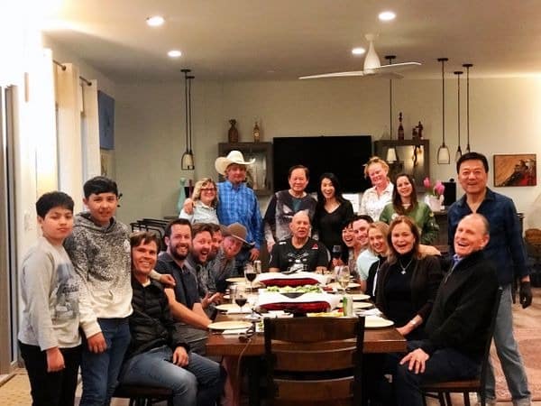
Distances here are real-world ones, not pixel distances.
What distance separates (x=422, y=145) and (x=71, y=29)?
508 centimetres

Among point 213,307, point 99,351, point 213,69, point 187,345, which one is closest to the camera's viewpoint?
point 99,351

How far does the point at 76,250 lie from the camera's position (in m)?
2.77

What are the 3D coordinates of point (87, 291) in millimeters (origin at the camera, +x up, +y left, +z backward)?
(-373, 770, -2775)

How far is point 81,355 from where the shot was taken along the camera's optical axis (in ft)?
9.14

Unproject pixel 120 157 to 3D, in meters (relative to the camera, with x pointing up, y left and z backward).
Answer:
(0.64, 2.10, -9.27)

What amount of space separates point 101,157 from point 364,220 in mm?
4698

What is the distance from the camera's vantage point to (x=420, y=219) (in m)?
4.91

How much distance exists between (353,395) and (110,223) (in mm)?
1275

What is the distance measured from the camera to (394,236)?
353 cm

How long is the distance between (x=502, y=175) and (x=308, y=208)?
16.3 feet

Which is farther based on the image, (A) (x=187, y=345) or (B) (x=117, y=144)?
(B) (x=117, y=144)

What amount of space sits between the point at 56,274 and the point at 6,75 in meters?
2.79

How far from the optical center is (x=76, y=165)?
6.06m

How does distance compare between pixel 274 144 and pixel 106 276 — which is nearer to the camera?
pixel 106 276

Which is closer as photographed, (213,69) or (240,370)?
(240,370)

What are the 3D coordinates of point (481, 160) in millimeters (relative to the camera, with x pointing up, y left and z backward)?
(237, -1165, -3658)

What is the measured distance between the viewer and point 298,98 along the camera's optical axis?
366 inches

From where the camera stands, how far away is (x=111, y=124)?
8.70 m

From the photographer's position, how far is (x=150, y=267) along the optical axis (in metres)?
3.09

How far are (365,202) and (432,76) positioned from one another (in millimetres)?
4085

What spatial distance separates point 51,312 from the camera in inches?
103

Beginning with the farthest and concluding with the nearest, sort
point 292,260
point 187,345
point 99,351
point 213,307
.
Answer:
point 292,260, point 213,307, point 187,345, point 99,351
